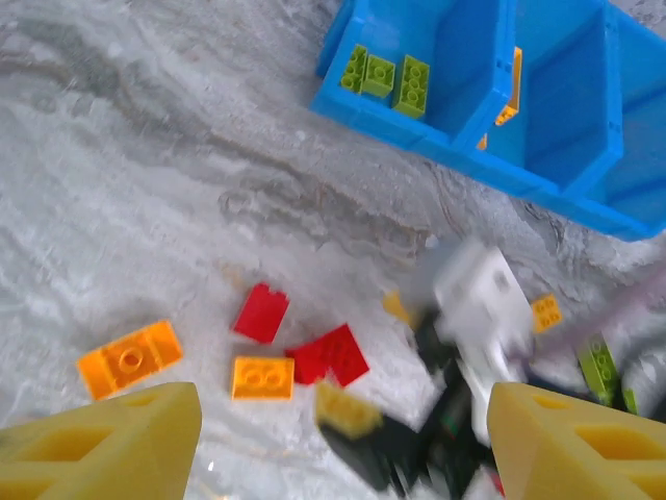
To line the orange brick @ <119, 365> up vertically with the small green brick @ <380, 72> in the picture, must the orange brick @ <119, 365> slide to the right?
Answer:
Yes.
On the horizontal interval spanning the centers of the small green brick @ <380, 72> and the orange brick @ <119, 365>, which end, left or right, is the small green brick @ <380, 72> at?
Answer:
Right.
